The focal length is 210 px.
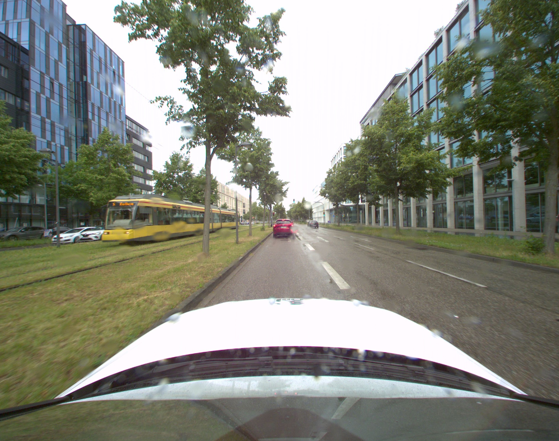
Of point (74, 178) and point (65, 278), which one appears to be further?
point (74, 178)

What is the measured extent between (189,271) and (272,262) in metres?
2.83

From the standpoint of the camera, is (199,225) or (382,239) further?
(199,225)

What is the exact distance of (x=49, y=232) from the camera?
23299 mm

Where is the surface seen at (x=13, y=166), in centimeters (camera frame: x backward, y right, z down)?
(-1757, -2267, -440)

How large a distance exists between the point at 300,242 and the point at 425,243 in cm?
719

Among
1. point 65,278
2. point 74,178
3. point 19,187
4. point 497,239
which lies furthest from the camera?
point 74,178

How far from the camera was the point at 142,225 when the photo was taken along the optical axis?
13.5m

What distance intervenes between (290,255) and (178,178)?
25804 millimetres

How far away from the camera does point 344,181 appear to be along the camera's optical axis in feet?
96.9

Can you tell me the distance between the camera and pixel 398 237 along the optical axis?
1474 cm

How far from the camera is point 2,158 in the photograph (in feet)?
55.1

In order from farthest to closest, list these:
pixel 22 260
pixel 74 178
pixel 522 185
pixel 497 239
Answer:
1. pixel 522 185
2. pixel 74 178
3. pixel 497 239
4. pixel 22 260

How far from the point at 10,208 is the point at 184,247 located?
38.3 meters

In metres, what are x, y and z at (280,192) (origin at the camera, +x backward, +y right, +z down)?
(-37.95, -0.47, -4.74)

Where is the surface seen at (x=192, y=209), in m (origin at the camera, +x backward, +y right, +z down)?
(-20.07, -8.71, -0.95)

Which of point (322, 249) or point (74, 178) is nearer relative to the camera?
point (322, 249)

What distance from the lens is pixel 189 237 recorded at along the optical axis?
1932 cm

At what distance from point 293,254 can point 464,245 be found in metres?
8.04

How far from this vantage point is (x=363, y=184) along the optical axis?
85.5ft

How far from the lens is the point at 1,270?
6.42 metres

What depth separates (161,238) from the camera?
14887 millimetres

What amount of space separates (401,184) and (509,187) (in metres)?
14.5
